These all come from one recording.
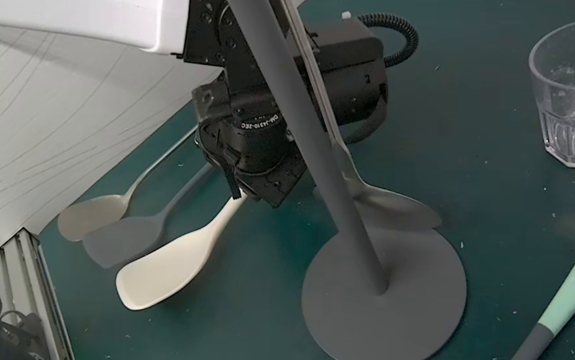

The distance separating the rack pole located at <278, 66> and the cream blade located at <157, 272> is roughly 32.1 cm.
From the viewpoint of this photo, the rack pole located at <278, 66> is 23.7 cm away.
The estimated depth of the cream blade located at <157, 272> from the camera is 48.1 cm.
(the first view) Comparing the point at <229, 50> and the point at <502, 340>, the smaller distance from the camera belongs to the point at <229, 50>.
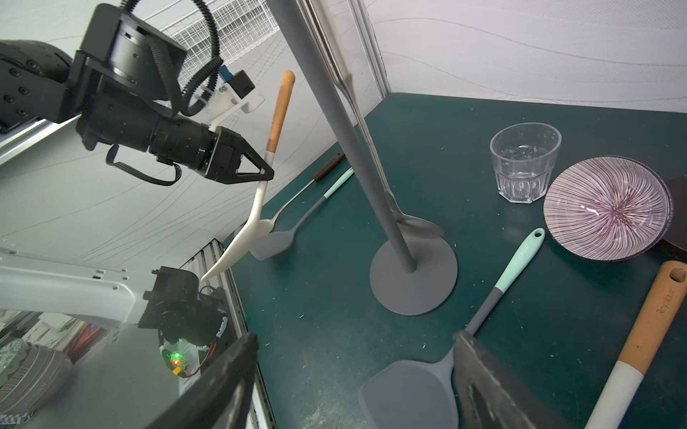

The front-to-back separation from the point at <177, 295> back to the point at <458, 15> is 16.3 cm.
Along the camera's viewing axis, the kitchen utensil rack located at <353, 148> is 23.4 cm out.
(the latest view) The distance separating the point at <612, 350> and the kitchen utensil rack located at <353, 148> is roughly 32.4 cm.
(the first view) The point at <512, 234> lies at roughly 39.5 cm from the camera.
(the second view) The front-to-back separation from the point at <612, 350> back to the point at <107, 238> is 33.8 cm.
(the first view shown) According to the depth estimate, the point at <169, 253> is 50.1 cm from the camera.
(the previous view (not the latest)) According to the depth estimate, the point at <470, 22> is 61.5 cm from the camera.
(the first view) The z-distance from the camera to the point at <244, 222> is 51.9 cm.
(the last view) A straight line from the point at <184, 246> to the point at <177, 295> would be 35.7 cm long.
